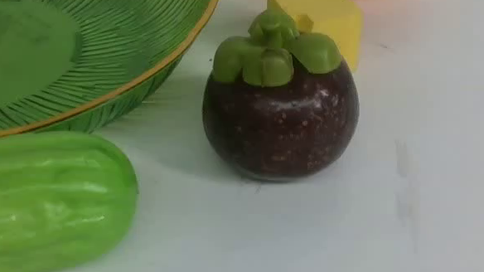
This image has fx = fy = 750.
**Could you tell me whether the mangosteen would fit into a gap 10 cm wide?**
Yes.

